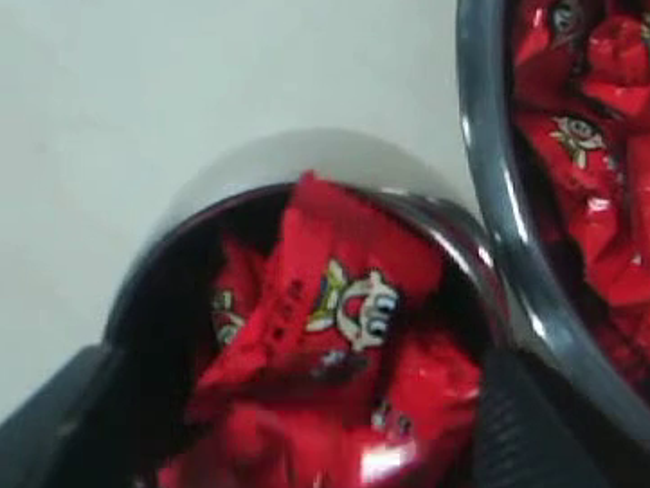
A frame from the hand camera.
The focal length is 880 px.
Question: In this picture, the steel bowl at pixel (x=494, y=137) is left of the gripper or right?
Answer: Right.

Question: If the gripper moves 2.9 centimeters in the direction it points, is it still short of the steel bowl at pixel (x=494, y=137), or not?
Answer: Yes.

